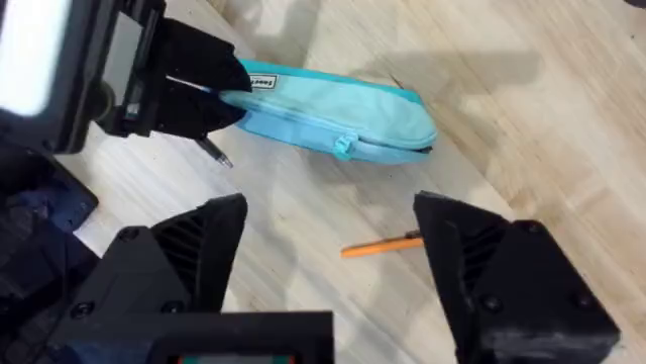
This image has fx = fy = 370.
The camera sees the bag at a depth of 34 centimeters.
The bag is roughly 8 centimeters across.
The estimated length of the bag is 20 centimeters.
